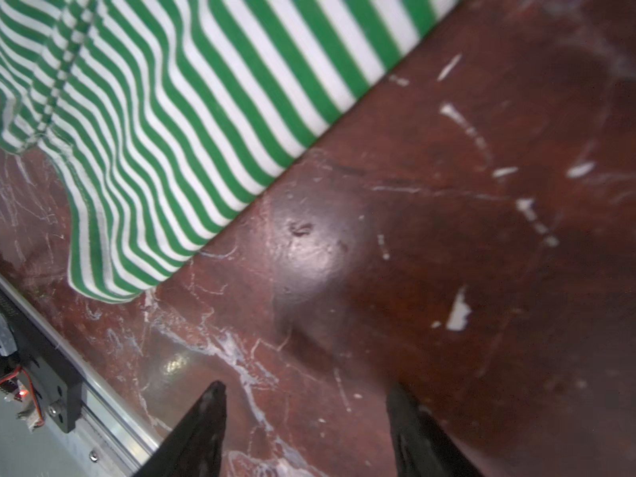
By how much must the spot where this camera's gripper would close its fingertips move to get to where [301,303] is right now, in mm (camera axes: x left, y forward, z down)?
(0, 10, -27)

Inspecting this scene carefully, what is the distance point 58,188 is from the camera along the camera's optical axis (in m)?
0.152

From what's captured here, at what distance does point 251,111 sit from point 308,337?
79 mm

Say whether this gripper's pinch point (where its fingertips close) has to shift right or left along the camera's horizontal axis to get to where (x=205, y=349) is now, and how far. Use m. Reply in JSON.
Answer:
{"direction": "left", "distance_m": 0.051}

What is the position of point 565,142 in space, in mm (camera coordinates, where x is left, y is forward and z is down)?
(-56, 65, -21)

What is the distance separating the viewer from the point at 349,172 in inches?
3.35

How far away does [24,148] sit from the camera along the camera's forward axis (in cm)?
12.3

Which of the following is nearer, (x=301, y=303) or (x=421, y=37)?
(x=421, y=37)

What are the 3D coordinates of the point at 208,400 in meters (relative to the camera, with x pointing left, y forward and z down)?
(0.033, 0.080, 0.046)

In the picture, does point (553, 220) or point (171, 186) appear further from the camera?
point (171, 186)

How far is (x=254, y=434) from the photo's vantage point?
13.5 centimetres

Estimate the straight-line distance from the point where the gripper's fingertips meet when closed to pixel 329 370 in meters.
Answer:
0.017

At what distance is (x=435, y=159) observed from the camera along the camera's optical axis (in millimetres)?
75

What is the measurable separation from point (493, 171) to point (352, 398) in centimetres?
8.8

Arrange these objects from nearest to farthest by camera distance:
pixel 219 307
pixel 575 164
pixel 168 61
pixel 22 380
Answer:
pixel 575 164
pixel 168 61
pixel 219 307
pixel 22 380

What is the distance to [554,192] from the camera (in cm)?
6.8

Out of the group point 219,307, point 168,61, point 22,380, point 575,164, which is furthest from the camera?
point 22,380

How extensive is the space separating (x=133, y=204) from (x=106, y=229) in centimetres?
2.3

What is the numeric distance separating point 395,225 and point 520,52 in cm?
4.7

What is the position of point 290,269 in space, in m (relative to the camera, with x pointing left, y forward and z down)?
(0.011, 0.102, 0.011)

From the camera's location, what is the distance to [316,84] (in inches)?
2.89

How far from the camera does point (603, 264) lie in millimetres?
68

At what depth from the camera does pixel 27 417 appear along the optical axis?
23.1cm

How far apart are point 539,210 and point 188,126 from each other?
0.107m

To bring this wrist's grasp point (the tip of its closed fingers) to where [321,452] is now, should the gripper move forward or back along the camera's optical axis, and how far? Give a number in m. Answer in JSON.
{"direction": "forward", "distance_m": 0.025}

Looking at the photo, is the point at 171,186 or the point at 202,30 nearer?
the point at 202,30

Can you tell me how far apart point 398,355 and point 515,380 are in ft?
0.107
